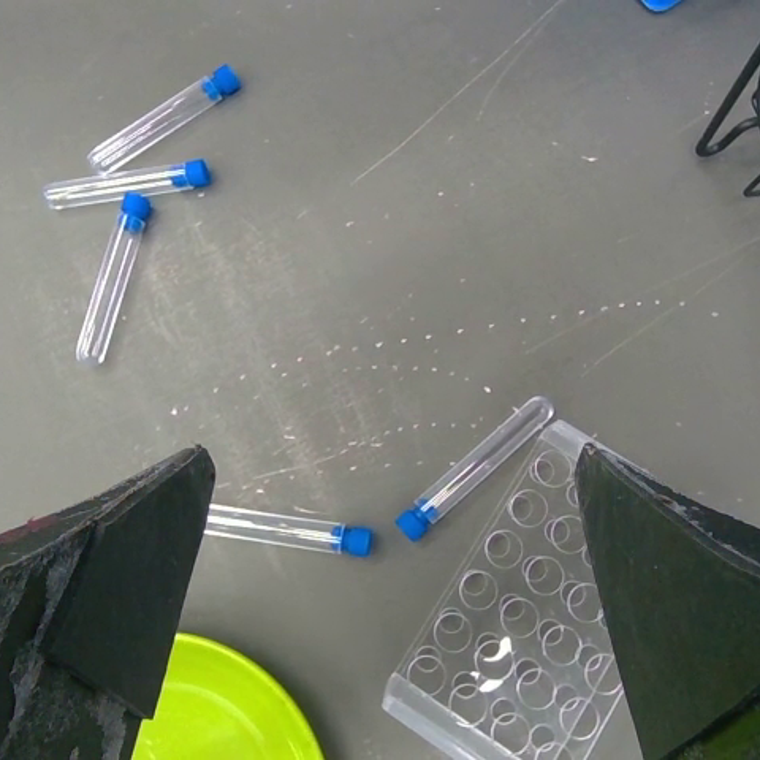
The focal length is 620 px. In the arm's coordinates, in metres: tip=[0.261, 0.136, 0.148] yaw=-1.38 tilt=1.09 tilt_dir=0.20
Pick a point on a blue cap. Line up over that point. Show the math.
Blue cap: at (414, 523)
Where the gripper would land: (401, 496)
Offset right in the image ≈ 0.006 m
Offset up in the image ≈ -0.011 m
Image right, in the arm's axes = (cos(yaw), sin(yaw)) = (cos(-1.38), sin(-1.38)) = (0.190, -0.982)
Image up, in the arm's axes = (-sin(yaw), cos(yaw)) = (0.982, 0.190)
Move = offset right × image right + offset up × image up = 0.006 × (0.190, -0.982) + (-0.011) × (0.982, 0.190) = (-0.010, -0.008) m
New position = tip + move = (0.261, 0.136) + (-0.010, -0.008) = (0.251, 0.128) m
Distance to move = √((-0.010)² + (-0.008)²) = 0.013 m
Lined up before the move (within 0.02 m)? 0.013 < 0.02, so yes
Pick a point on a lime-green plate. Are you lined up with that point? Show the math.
Lime-green plate: at (224, 711)
Where the gripper would land: (401, 496)
Offset right in the image ≈ -0.075 m
Offset up in the image ≈ -0.091 m
Image right, in the arm's axes = (cos(yaw), sin(yaw)) = (cos(-1.38), sin(-1.38)) = (0.190, -0.982)
Image up, in the arm's axes = (-sin(yaw), cos(yaw)) = (0.982, 0.190)
Move = offset right × image right + offset up × image up = -0.075 × (0.190, -0.982) + (-0.091) × (0.982, 0.190) = (-0.104, 0.056) m
New position = tip + move = (0.261, 0.136) + (-0.104, 0.056) = (0.157, 0.192) m
Distance to move = √((-0.104)² + 0.056²) = 0.118 m
Lined up (within 0.02 m)? 0.118 ≥ 0.02, so no
